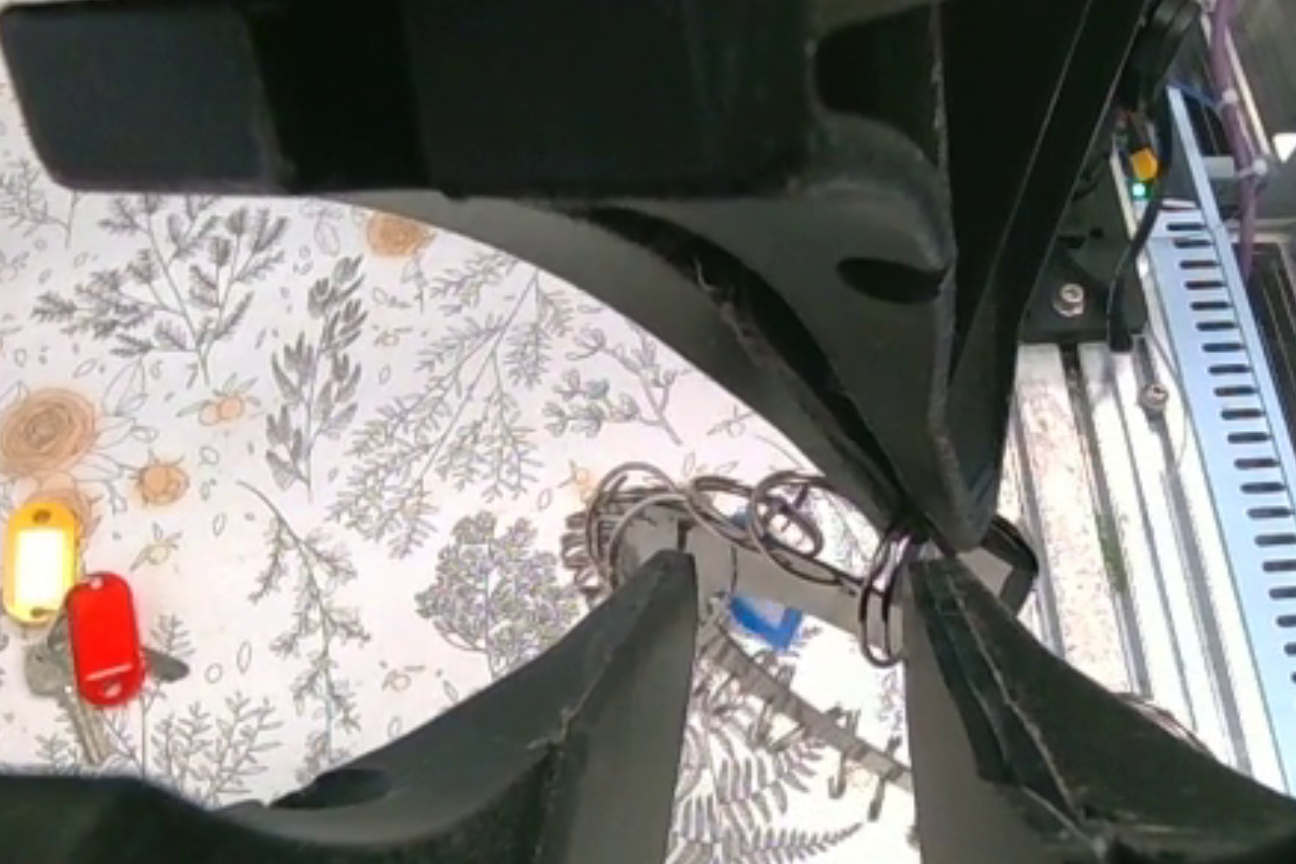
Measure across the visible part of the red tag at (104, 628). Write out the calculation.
True span ≈ 4.8 cm
Endpoints: (98, 574), (114, 707)
Span in the image = √((114 − 98)² + (707 − 574)²) = 134 px
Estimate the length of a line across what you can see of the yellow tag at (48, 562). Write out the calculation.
True span ≈ 2.6 cm
Endpoints: (4, 562), (78, 562)
Span in the image = 78 − 4 = 74 px
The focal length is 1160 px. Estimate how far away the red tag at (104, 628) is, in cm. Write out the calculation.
Distance = focal length × true span ÷ span in the image = 1160 × 4.8 ÷ 134 = 41.6 cm
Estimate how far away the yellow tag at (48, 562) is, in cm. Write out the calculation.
Distance = focal length × true span ÷ span in the image = 1160 × 2.6 ÷ 74 = 40.8 cm
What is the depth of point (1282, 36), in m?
0.587
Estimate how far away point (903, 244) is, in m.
0.083
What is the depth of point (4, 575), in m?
0.416
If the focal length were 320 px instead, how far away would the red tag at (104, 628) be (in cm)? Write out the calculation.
Distance = focal length × true span ÷ span in the image = 320 × 4.8 ÷ 134 = 11.5 cm
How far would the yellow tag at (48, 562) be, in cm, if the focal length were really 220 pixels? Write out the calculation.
Distance = focal length × true span ÷ span in the image = 220 × 2.6 ÷ 74 = 7.7 cm
